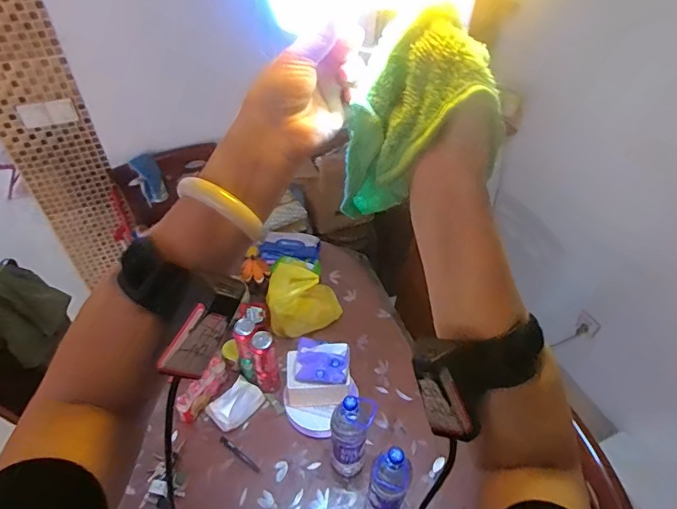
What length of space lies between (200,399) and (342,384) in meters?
0.383

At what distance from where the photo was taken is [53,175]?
162.9 cm

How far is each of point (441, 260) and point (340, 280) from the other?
1279 millimetres

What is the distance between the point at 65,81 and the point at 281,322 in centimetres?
107.8

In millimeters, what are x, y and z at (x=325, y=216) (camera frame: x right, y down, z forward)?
(-56, -172, 1980)

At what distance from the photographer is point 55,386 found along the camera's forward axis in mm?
282

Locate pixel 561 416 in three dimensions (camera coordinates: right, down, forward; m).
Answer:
(0.153, 0.111, 0.304)

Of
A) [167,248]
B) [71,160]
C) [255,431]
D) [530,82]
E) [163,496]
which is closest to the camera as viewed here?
[167,248]

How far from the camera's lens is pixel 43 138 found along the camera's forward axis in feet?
5.028

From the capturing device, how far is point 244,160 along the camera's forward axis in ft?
0.974

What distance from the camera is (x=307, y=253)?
5.276ft

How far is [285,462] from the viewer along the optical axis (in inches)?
44.17

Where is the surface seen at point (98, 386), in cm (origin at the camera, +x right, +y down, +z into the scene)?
(-15.4, 8.5, 28.3)

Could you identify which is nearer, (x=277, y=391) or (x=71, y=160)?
(x=277, y=391)

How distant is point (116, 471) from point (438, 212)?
0.273 m

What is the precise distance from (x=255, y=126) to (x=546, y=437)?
0.944 feet

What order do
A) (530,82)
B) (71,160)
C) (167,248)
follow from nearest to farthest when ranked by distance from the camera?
1. (167,248)
2. (71,160)
3. (530,82)

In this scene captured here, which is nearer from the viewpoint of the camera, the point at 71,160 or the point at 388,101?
the point at 388,101

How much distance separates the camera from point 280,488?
108.3 centimetres

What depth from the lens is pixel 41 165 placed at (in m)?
1.597

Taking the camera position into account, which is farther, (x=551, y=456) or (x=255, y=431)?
(x=255, y=431)

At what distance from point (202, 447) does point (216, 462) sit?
5.4 centimetres

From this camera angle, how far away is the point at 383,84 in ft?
0.993
